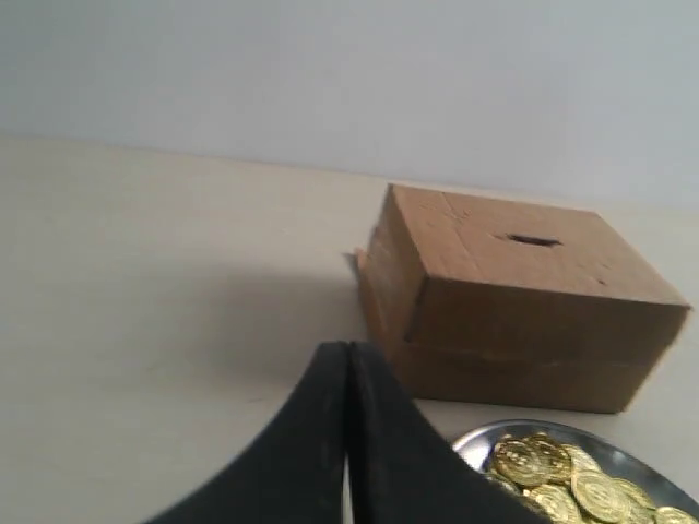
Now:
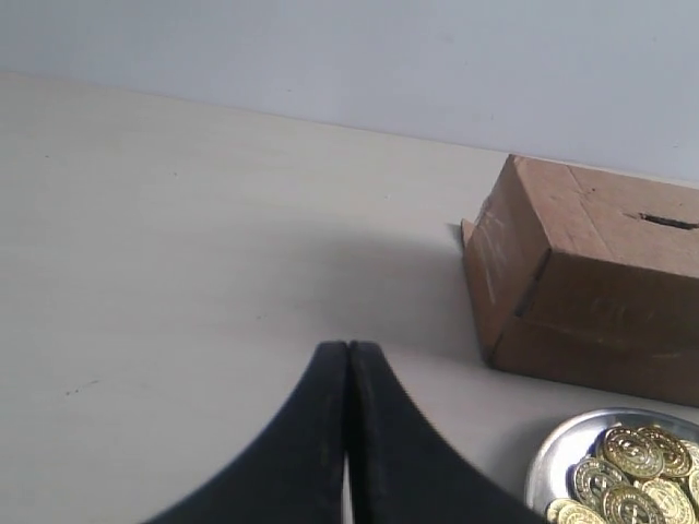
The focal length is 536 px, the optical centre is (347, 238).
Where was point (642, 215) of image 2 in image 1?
[509, 236]
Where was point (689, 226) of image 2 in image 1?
[550, 243]
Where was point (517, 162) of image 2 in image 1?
[395, 191]
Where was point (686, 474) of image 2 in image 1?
[568, 477]
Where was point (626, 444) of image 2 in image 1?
[514, 455]
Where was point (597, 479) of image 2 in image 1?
hidden
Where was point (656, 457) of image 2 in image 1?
[542, 464]
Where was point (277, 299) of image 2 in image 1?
[166, 350]
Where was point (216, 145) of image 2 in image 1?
[97, 191]
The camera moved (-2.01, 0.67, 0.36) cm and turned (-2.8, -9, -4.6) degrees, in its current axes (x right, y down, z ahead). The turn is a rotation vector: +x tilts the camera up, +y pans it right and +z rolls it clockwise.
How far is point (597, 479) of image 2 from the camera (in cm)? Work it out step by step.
Match in image 1: hidden, so can't triangulate
Depth ≈ 30.7 cm
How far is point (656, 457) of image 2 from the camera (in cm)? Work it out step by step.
Match in image 1: (542, 464)
Lens distortion: small
Without the rotation = (542, 464) rotated by (2.8, 9, 4.6) degrees = (619, 467)
Disparity in x = 619 - 656 = -37 px
Pixels from centre = 619 - 347 = 272 px
Depth = (focal length × move right - pixels from centre × move ahead) / disparity = (536 × (-2.01) - 272 × 0.36) / (-37) = (-1077.36 - 97.92) / (-37) = -1175.28 / (-37) = 31.8 cm
